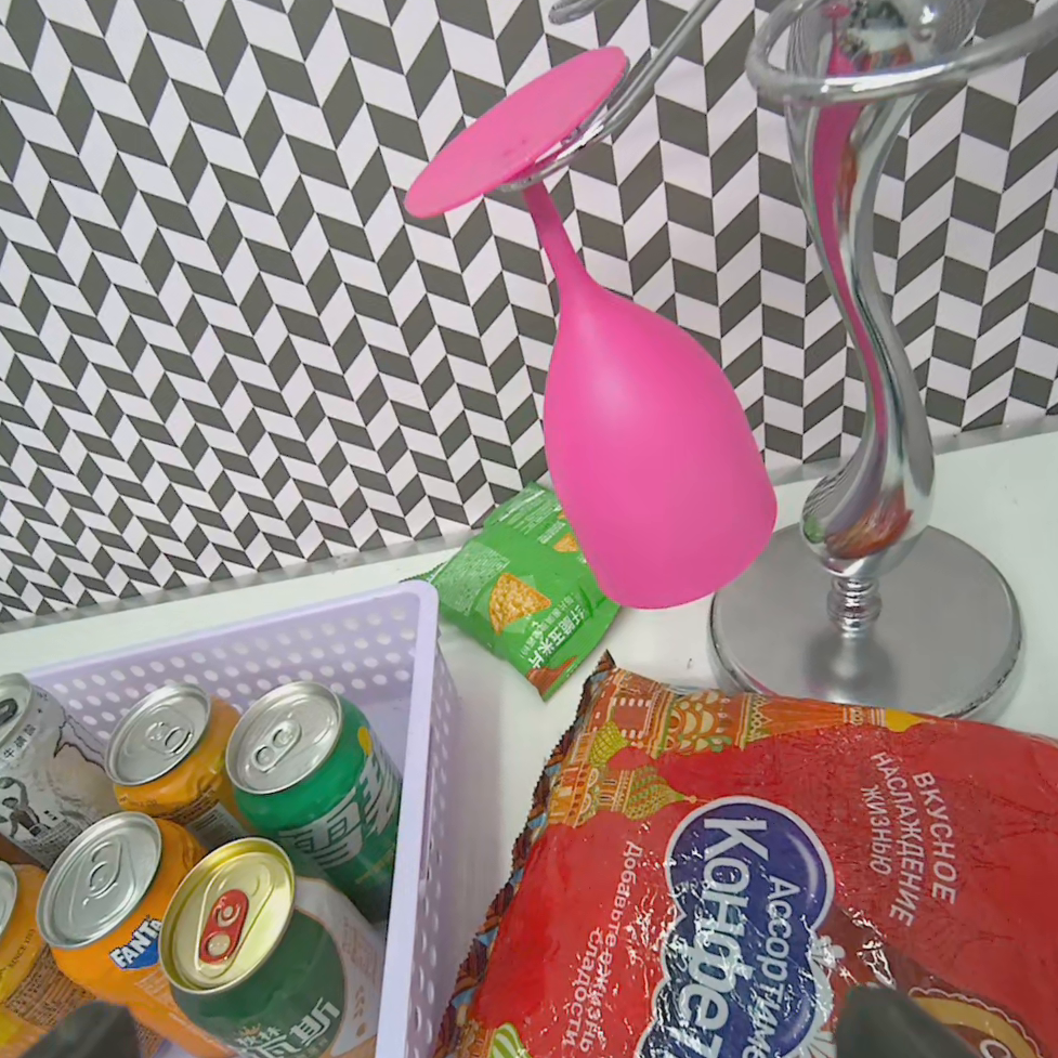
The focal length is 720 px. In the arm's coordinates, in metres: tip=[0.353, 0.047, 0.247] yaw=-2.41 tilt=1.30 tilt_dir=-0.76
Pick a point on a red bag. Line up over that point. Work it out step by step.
Red bag: pixel (865, 884)
Where the gripper would land: below the image
Offset right in the image ≈ 0.102 m
Offset up in the image ≈ 0.098 m
Image right, in the arm's axes = (cos(yaw), sin(yaw)) = (cos(-2.41), sin(-2.41)) = (-0.744, -0.668)
Image up, in the arm's axes = (-sin(yaw), cos(yaw)) = (0.668, -0.744)
Move = offset right × image right + offset up × image up = 0.102 × (-0.744, -0.668) + 0.098 × (0.668, -0.744) = (-0.010, -0.141) m
Goal = tip + move = (0.353, 0.047) + (-0.010, -0.141) = (0.343, -0.094) m
Distance to move = √((-0.010)² + (-0.141)²) = 0.141 m
Lined up before the move (within 0.02 m)? 0.141 ≥ 0.02, so no
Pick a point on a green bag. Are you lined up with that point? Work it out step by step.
Green bag: pixel (517, 602)
Where the gripper would land: below the image
Offset right in the image ≈ -0.017 m
Offset up in the image ≈ 0.295 m
Image right, in the arm's axes = (cos(yaw), sin(yaw)) = (cos(-2.41), sin(-2.41)) = (-0.744, -0.668)
Image up, in the arm's axes = (-sin(yaw), cos(yaw)) = (0.668, -0.744)
Move = offset right × image right + offset up × image up = -0.017 × (-0.744, -0.668) + 0.295 × (0.668, -0.744) = (0.210, -0.208) m
Goal = tip + move = (0.353, 0.047) + (0.210, -0.208) = (0.563, -0.161) m
Distance to move = √(0.210² + (-0.208)²) = 0.296 m
Lined up (within 0.02 m)? 0.296 ≥ 0.02, so no
